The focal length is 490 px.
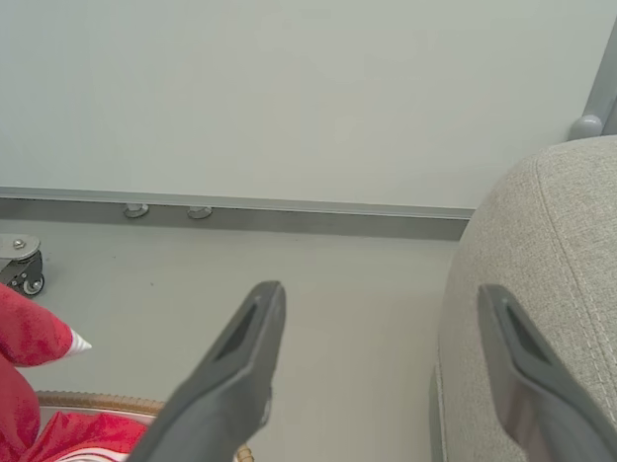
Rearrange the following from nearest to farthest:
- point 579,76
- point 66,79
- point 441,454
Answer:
point 441,454 < point 579,76 < point 66,79

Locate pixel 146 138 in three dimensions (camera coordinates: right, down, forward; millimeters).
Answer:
(-220, -126, 703)

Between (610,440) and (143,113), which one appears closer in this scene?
(610,440)

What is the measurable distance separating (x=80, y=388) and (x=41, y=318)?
30.8 centimetres

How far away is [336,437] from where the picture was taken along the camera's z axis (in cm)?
52.1

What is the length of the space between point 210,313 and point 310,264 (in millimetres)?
164

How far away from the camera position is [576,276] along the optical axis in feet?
0.830

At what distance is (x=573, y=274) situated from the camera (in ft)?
0.836

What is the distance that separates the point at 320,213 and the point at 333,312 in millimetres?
220

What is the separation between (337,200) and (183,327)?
0.920ft

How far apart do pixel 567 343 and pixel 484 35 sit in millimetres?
436

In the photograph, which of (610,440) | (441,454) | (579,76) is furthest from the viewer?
(579,76)

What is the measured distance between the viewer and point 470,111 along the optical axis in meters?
0.612

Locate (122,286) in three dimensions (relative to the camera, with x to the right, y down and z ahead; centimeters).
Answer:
(-26.4, 8.1, 72.2)

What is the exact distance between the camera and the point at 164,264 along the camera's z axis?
755 mm

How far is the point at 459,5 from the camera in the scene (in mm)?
538

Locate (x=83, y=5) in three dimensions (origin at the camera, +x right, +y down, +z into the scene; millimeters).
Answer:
(-257, -260, 596)

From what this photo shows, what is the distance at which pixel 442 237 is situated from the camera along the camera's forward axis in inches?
30.41

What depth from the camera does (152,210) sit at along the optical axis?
86.0 centimetres

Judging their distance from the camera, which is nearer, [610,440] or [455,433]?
[610,440]

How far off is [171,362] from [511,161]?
1.711ft

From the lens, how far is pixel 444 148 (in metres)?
0.651

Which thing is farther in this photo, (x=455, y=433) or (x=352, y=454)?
(x=352, y=454)
